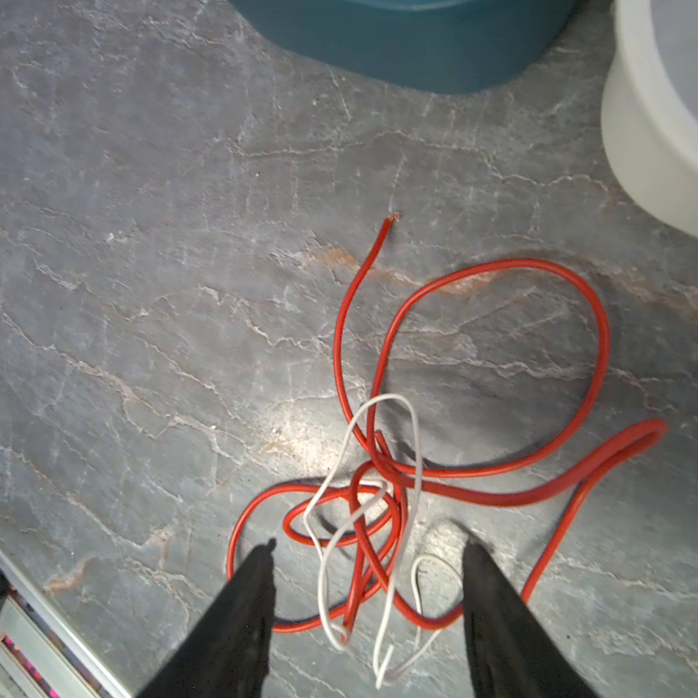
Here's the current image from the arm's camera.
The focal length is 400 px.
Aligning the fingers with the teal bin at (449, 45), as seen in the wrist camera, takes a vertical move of 10.7 cm up.
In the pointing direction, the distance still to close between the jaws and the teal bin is 7.7 cm.
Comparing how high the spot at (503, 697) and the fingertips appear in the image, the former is lower.
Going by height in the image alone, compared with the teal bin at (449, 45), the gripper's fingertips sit lower.
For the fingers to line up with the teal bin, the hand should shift 2.6 cm to the right.
